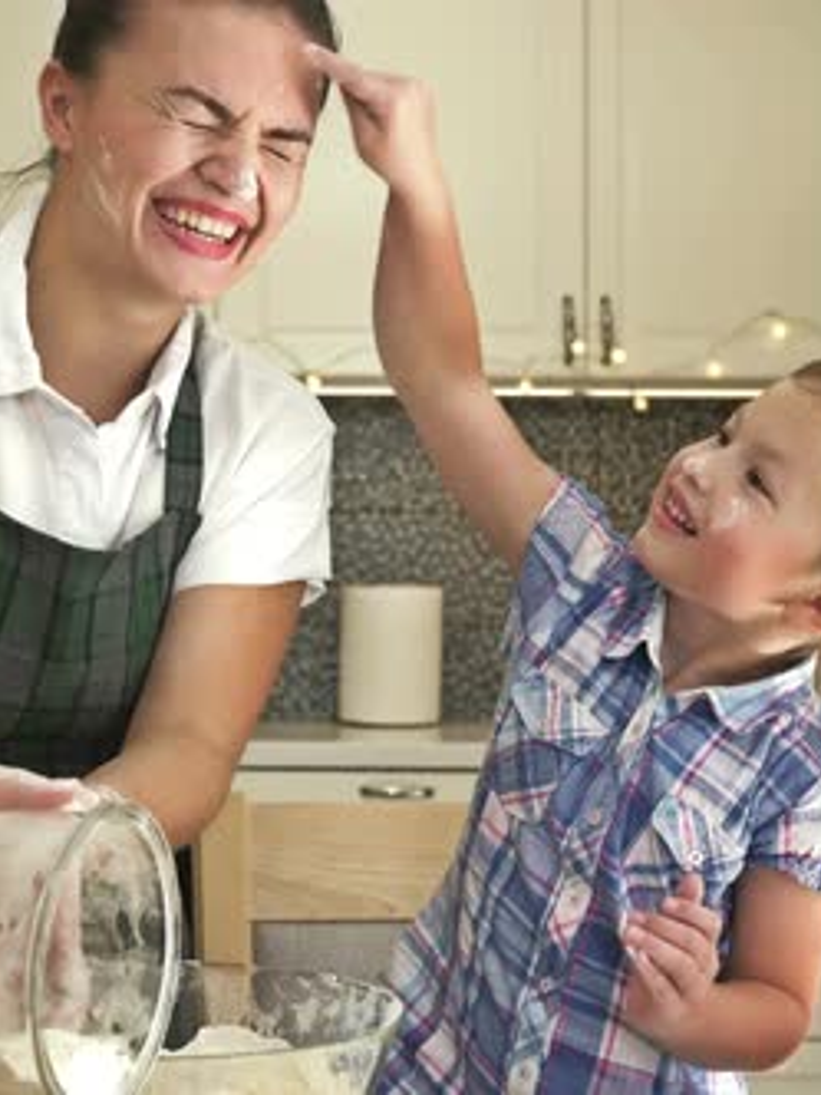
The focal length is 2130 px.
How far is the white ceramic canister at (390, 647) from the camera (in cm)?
351.6
